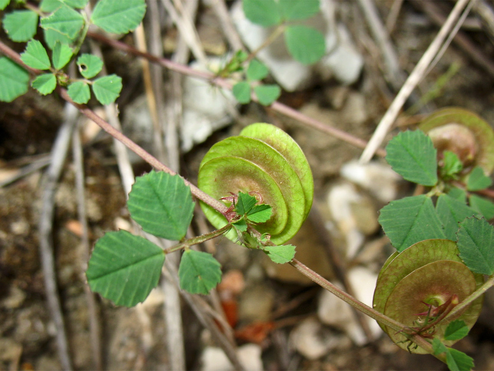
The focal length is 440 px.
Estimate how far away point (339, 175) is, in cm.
10.6
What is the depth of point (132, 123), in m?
0.088
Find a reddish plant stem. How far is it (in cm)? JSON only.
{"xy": [228, 85], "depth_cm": 7.6}
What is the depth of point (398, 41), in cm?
10.1
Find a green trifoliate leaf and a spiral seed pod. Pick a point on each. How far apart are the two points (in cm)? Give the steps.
Green trifoliate leaf: pixel (124, 268), depth: about 5.2 cm
Spiral seed pod: pixel (259, 176), depth: about 5.3 cm
Offset in the image plane: about 2.0 cm
Depth offset = 5.3 - 5.2 = 0.1 cm
Straight-line distance = sqrt(offset in the image plane^2 + depth offset^2) = sqrt(2.0^2 + 0.1^2) = 2.0 cm
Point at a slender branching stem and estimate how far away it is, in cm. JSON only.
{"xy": [363, 306], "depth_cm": 5.2}
